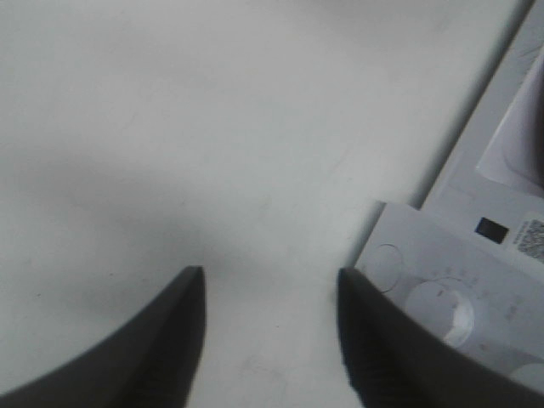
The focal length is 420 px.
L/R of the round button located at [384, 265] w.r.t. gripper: right
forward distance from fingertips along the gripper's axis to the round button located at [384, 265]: 18.3 centimetres
